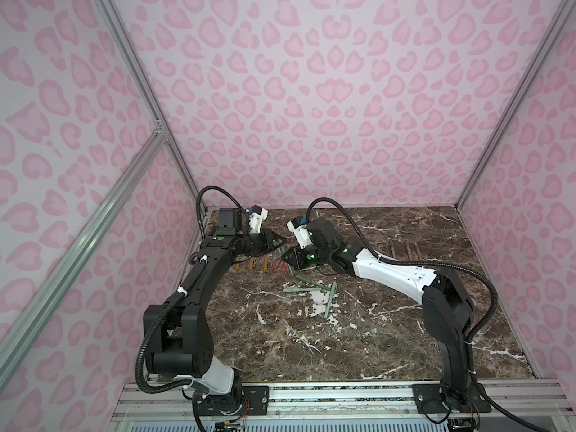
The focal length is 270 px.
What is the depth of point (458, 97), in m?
0.903
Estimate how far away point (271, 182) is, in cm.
117.1
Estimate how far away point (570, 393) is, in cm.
74.3
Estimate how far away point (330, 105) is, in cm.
92.4
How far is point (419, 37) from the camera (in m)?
0.782
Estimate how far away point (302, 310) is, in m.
0.920
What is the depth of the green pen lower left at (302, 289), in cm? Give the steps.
Opposite edges: (283, 289), (321, 289)
Actual size ≈ 13.7 cm
Size in the image = 321 − 283 = 38 px
Distance = focal length × actual size / size in the image = 270 × 13.7 / 38 = 97.3 cm
